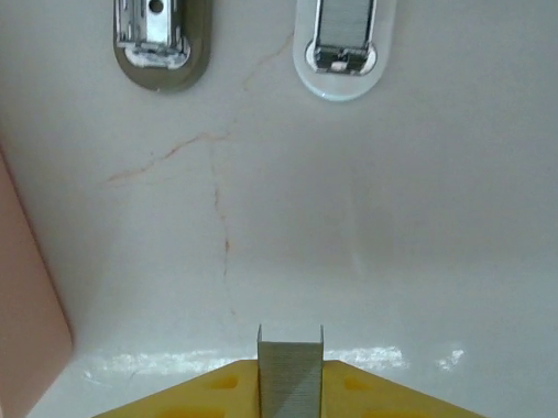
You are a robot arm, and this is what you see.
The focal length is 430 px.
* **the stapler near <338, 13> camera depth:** 0.113m
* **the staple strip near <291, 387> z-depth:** 0.084m
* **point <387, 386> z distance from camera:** 0.076m
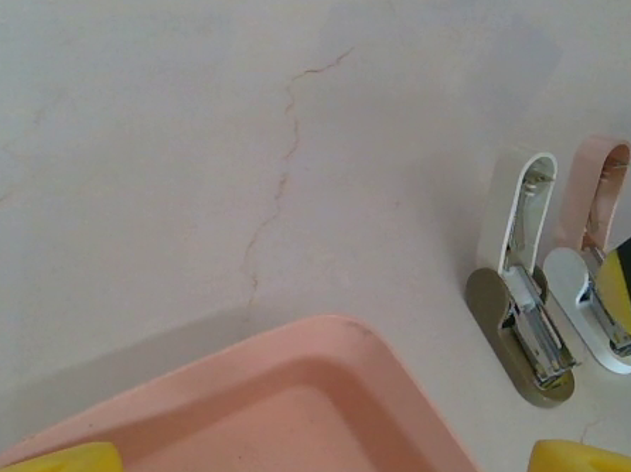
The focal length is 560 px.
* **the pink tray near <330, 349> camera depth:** 0.202m
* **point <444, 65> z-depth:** 0.391m
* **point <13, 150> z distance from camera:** 0.243m
